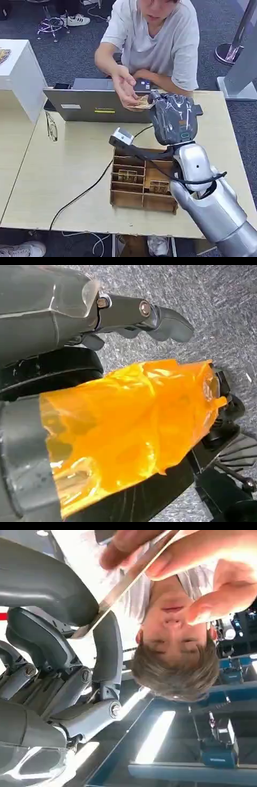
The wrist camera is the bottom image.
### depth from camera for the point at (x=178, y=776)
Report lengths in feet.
8.1

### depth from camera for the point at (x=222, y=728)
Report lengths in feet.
6.9

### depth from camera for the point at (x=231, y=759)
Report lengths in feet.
6.7

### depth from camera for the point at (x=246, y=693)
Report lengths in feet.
12.8

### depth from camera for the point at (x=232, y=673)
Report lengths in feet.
14.4

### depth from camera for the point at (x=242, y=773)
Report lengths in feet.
7.2

